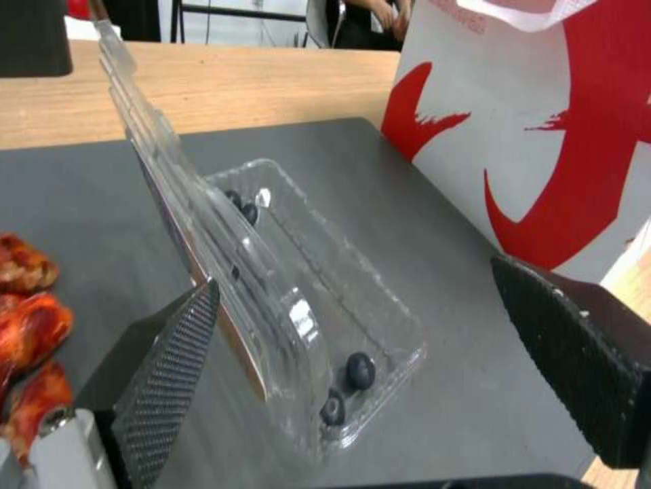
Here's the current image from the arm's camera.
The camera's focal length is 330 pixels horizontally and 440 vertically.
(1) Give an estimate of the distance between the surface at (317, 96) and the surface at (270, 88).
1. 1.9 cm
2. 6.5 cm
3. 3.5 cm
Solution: 2
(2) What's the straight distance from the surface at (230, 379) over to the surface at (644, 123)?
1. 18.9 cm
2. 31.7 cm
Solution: 2
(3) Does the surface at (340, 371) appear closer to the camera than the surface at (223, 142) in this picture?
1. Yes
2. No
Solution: 1
